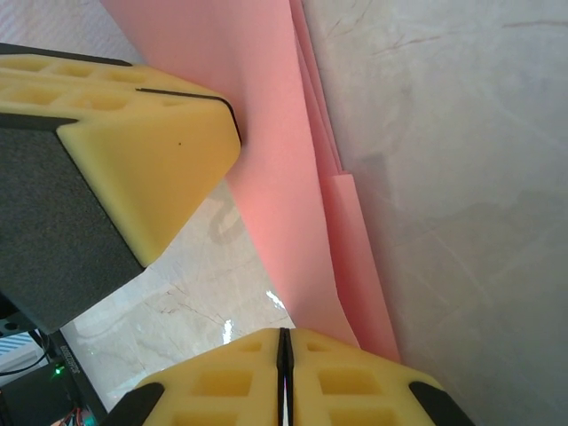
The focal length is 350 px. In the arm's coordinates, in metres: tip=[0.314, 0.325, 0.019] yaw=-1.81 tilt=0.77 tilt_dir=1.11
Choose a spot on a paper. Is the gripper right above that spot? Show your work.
Paper: at (245, 49)
Where the gripper would land: (306, 331)
Error right in the image ≈ -0.016 m
Error up in the image ≈ 0.074 m
Image right, in the arm's axes = (cos(yaw), sin(yaw)) = (cos(-1.81), sin(-1.81)) = (-0.237, -0.972)
Image up, in the arm's axes = (-sin(yaw), cos(yaw)) = (0.972, -0.237)
Move = error right * image right + error up * image up = -0.016 * (-0.237, -0.972) + 0.074 * (0.972, -0.237) = (0.076, -0.002) m
New position = tip + move = (0.314, 0.325) + (0.076, -0.002) = (0.390, 0.323) m
Length of the move = sqrt(0.076^2 + (-0.002)^2) = 0.076 m
Lined up (within 0.02 m)? 0.076 >= 0.02, so no
